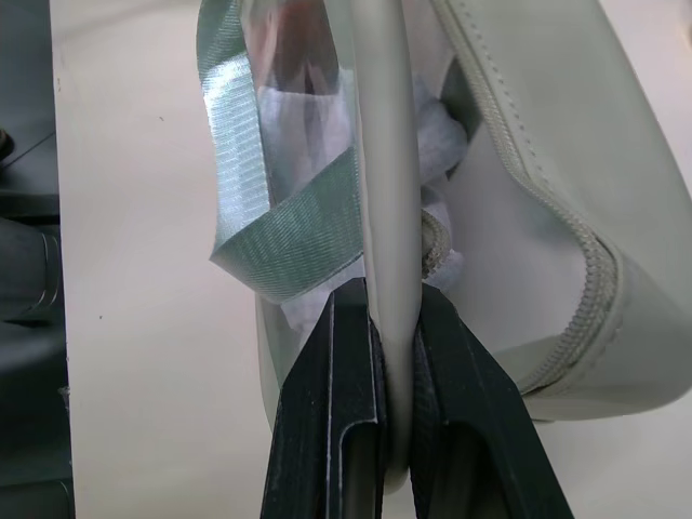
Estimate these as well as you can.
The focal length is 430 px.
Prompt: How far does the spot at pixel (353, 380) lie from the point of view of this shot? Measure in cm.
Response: 6.0 centimetres

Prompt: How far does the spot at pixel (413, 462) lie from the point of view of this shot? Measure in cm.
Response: 6.6 centimetres

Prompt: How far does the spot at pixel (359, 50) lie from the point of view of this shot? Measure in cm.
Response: 7.0 centimetres

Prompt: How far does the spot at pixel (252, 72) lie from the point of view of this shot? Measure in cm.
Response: 16.5 centimetres

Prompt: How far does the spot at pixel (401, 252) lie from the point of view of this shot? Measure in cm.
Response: 6.7 centimetres

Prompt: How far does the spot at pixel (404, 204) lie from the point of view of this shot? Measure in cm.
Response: 6.8 centimetres

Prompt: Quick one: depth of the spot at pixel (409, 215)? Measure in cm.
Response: 6.8 centimetres

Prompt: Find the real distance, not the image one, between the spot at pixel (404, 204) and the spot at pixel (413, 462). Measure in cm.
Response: 4.0 centimetres

